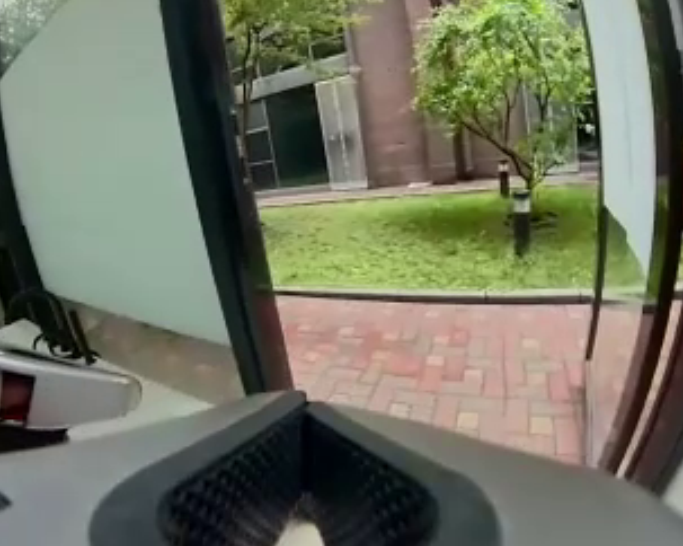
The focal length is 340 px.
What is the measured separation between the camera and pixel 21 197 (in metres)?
1.194

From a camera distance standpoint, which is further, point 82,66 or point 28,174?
point 28,174

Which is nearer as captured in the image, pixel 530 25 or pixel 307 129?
pixel 530 25

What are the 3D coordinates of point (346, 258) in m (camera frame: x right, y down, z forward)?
(0.046, -0.141, 3.294)

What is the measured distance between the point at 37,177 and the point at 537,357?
243.0cm

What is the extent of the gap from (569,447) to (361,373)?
0.969 m

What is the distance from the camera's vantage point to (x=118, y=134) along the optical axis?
73.0cm

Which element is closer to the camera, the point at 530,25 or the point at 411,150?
the point at 530,25

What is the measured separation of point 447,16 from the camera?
2868 mm

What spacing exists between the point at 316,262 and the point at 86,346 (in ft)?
8.160

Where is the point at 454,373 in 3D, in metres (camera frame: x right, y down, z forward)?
(0.543, 0.487, 1.610)

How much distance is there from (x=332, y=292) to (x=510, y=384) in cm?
145.0

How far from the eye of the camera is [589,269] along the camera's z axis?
87.08 inches

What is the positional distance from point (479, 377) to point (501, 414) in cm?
24.7

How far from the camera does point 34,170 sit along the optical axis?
1.032 m

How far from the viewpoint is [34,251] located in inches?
51.39

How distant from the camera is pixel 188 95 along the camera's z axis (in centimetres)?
54.2

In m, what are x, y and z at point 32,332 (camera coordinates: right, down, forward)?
(-1.356, 0.318, 1.158)

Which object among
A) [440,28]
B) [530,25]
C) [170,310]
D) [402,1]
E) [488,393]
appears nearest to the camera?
[170,310]

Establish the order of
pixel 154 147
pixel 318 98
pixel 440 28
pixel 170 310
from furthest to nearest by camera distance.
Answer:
pixel 318 98 > pixel 440 28 > pixel 170 310 > pixel 154 147

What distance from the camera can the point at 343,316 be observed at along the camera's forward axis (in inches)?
90.60

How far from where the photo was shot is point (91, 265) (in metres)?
1.045

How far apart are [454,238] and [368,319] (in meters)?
1.623
